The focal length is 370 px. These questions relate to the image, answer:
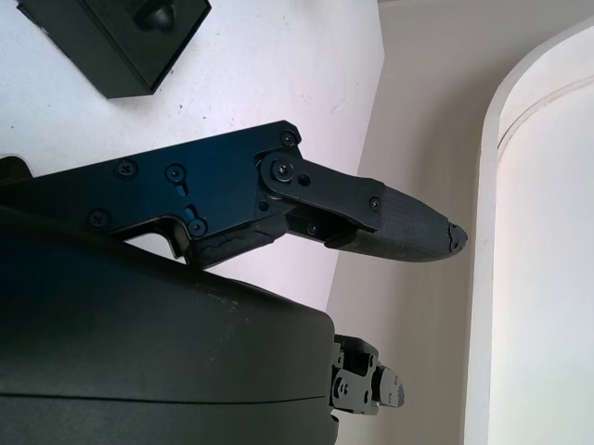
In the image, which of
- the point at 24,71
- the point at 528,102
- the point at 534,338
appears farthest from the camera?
the point at 528,102

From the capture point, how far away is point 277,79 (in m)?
0.394

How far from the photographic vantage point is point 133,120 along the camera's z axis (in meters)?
0.233

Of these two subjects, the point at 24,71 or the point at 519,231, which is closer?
the point at 24,71

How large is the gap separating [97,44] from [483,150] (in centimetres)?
65.5

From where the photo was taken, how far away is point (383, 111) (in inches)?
37.06

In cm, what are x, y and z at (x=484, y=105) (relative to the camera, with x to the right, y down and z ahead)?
(41.4, -27.0, 83.2)

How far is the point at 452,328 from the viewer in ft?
2.186

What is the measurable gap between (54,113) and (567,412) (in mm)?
770

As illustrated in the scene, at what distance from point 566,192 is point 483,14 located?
0.530 m

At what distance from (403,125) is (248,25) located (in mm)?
637

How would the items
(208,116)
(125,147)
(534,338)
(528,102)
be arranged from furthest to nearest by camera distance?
(528,102)
(534,338)
(208,116)
(125,147)

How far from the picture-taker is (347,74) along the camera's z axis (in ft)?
1.970

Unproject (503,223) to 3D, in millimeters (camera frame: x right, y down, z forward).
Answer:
(401, 3, 733)

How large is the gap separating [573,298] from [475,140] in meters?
0.373

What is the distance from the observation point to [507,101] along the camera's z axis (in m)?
0.695

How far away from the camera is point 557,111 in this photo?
0.778m

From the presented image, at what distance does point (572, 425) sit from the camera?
1.885 feet

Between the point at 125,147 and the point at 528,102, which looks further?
the point at 528,102

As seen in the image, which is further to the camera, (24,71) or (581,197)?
(581,197)

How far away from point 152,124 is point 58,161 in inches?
2.74

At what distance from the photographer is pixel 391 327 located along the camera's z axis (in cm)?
71.0

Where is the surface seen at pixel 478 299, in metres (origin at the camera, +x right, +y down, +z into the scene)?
(0.276, 0.123, 0.576)
